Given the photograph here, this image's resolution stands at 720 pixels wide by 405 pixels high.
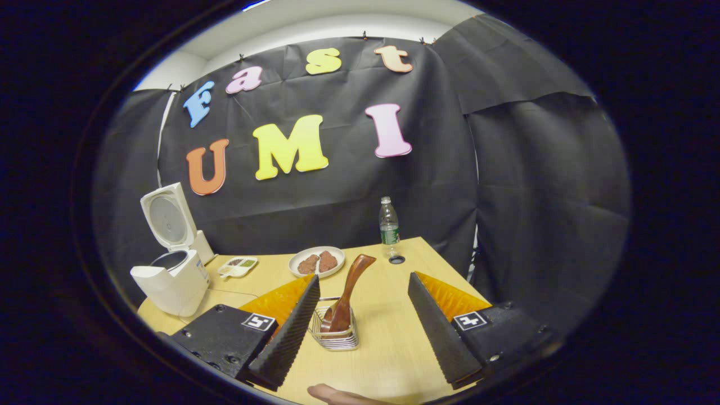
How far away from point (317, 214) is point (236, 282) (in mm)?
474

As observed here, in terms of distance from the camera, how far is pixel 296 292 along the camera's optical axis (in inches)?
4.43

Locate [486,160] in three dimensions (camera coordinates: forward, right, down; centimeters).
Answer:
(68.2, 59.0, -24.7)

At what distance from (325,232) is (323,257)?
19.1 cm

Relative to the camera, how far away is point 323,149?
29.69 inches

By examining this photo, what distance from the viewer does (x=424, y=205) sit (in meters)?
0.820

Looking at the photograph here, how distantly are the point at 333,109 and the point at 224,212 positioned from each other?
794 mm

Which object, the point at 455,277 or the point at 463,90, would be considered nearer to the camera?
the point at 455,277

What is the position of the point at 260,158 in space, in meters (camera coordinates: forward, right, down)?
(0.731, -0.474, -0.254)

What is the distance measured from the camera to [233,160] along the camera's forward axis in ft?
2.332

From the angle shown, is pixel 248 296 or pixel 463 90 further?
pixel 463 90

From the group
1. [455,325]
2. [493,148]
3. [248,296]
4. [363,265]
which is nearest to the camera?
[455,325]

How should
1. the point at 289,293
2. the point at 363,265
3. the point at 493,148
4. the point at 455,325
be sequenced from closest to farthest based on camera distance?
1. the point at 455,325
2. the point at 289,293
3. the point at 363,265
4. the point at 493,148

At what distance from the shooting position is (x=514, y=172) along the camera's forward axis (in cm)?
54.0

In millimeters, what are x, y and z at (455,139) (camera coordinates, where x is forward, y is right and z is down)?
(749, 461, -369)

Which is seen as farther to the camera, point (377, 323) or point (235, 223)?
point (235, 223)

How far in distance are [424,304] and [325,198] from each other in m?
0.706

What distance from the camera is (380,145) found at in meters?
0.750

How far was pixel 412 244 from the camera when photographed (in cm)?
67.5

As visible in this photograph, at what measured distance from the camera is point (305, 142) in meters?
0.742

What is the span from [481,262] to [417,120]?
0.966 metres

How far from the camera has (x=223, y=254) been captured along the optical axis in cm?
76.0

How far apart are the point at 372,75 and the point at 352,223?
33.71 inches
